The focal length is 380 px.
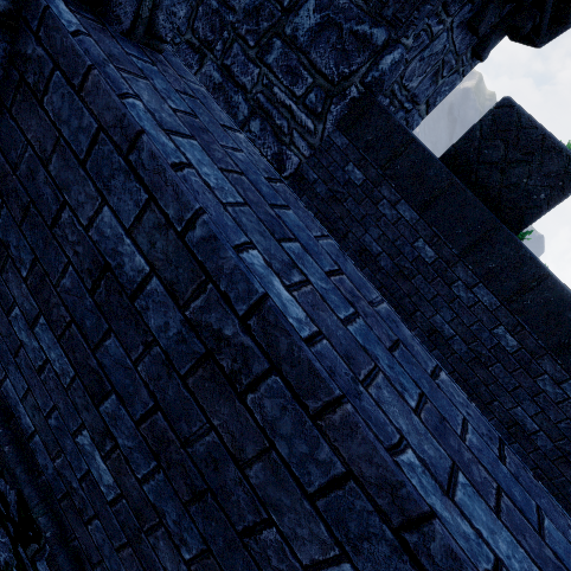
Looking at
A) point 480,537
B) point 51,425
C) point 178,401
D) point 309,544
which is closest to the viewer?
point 480,537

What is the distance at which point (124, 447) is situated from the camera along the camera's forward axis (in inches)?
81.8

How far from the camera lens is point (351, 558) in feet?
4.78

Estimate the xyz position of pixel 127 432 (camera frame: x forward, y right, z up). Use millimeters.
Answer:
(2048, -860, -799)

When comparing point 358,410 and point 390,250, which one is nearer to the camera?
point 358,410

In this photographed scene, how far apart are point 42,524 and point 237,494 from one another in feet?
5.99

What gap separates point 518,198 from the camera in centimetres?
460

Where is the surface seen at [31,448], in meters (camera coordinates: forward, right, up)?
(2.64, -1.79, -1.14)

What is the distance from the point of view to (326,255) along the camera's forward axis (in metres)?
2.05

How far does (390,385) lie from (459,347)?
3.45m

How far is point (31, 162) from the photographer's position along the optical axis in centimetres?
212

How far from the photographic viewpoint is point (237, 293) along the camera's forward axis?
1.53 meters

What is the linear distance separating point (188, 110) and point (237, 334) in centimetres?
135

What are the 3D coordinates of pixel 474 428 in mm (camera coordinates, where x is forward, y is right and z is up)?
(1861, 907, -686)

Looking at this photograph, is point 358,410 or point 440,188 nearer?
point 358,410

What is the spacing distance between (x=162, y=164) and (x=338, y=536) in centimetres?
167

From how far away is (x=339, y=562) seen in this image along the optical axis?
4.88 feet

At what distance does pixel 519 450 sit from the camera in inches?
175

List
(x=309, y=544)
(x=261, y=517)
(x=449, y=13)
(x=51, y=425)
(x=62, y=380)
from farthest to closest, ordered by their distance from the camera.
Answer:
(x=449, y=13)
(x=51, y=425)
(x=62, y=380)
(x=261, y=517)
(x=309, y=544)

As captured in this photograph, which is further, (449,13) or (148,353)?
(449,13)

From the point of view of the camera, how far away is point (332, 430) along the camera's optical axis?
1.41 meters

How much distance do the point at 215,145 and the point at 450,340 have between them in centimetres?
379

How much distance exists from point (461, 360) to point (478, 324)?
495 mm
